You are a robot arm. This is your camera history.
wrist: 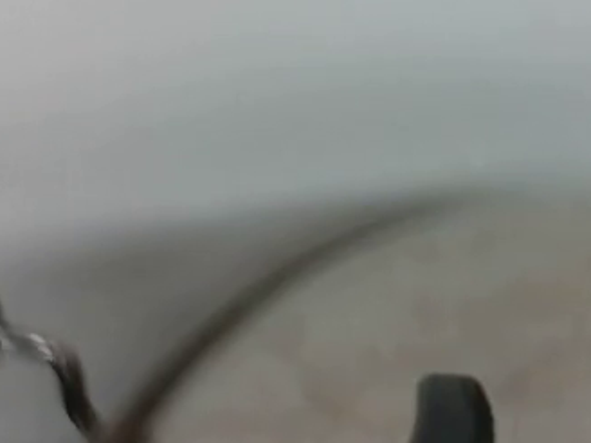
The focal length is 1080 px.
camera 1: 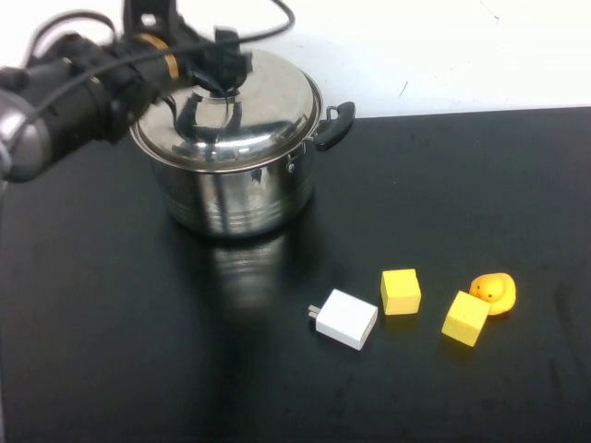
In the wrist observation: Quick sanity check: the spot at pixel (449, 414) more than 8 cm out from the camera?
yep
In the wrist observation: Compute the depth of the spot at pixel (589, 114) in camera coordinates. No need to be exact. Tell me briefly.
Close to 26 cm.
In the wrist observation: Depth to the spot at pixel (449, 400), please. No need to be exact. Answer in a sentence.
I'd estimate 11 cm.
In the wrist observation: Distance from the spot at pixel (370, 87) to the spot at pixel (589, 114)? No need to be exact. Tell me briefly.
roughly 6 cm
